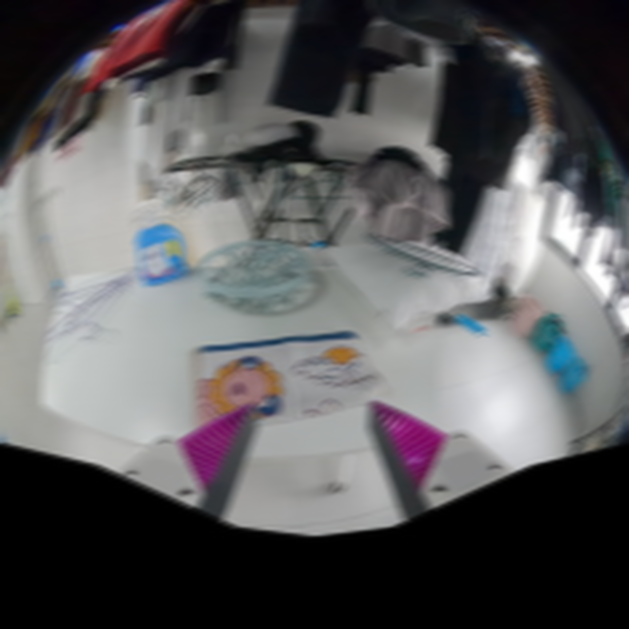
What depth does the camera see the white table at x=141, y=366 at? 41.7 cm
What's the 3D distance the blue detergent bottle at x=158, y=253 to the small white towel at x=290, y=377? 53.1 cm
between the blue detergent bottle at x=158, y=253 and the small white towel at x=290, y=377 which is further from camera the blue detergent bottle
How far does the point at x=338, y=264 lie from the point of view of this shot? 70.1 cm
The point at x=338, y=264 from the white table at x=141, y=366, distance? 57.8 cm
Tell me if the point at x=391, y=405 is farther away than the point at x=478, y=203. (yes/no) no
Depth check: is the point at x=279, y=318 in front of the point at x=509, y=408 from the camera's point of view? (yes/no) yes
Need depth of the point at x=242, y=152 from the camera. 112.8 cm
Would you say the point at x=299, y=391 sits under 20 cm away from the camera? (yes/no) no
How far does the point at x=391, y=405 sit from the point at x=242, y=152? 140.2 cm
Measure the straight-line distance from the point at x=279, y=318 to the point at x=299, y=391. 22.1 cm
